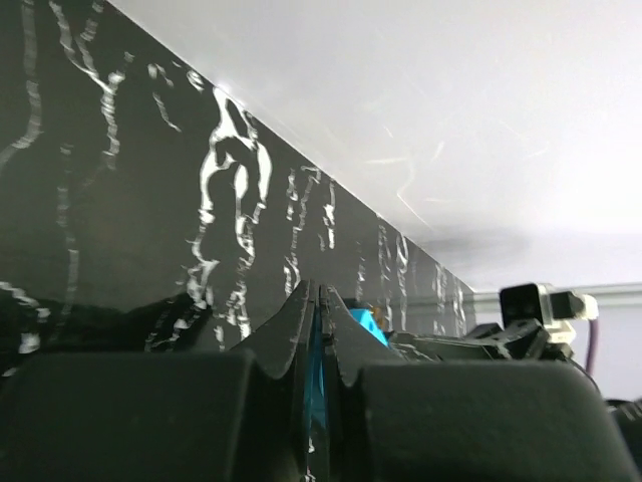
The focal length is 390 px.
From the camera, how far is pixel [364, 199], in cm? 27.6
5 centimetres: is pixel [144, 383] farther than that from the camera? no
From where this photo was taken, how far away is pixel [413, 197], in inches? 10.8
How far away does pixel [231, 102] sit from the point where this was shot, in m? 0.168
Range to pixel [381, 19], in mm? 129
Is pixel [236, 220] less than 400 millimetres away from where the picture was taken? yes
